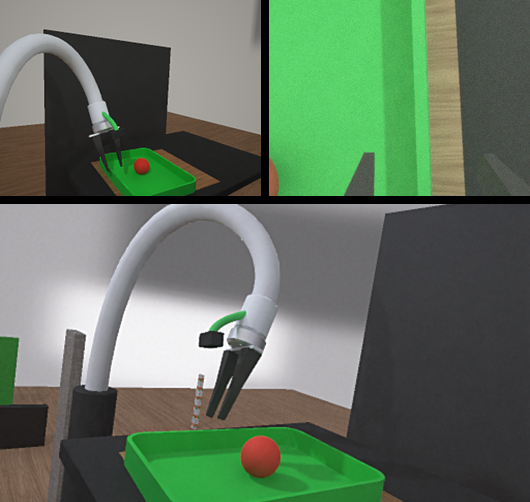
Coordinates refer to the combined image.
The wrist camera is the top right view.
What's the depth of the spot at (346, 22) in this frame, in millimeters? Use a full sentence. Looking through the camera, the spot at (346, 22) is about 168 mm away.
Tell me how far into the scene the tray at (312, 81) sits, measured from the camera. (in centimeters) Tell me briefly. The tray at (312, 81) sits 17.0 cm from the camera.
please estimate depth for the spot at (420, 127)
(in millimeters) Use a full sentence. Relative to the camera, the spot at (420, 127) sits at a depth of 129 mm.
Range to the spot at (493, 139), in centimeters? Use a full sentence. Measured from the camera, the spot at (493, 139) is 15.8 cm away.
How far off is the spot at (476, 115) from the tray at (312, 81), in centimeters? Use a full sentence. The segment joining the tray at (312, 81) and the spot at (476, 115) has a length of 10.2 cm.
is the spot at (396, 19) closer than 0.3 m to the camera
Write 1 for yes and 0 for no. 1
